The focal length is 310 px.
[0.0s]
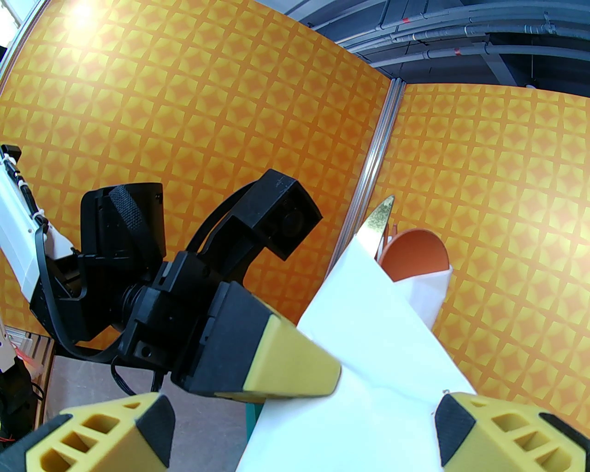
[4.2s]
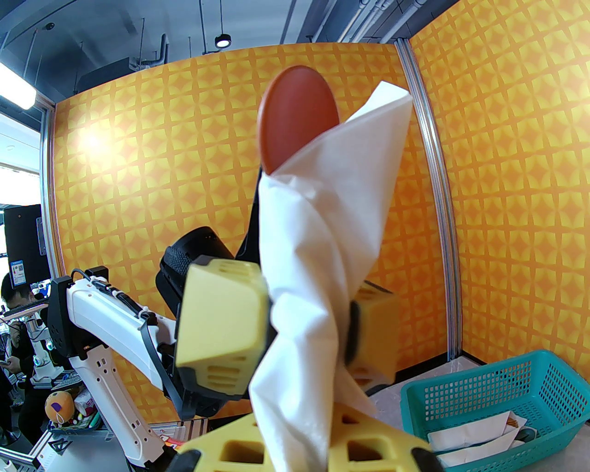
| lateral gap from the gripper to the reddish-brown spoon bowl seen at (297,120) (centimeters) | left 0.3 |
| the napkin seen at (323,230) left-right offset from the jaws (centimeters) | right 0.4 |
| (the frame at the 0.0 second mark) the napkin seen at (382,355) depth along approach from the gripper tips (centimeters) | 3.5 |
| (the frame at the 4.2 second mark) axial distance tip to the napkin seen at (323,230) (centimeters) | 1.6 |
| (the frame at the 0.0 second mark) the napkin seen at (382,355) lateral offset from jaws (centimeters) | right 3.4 |
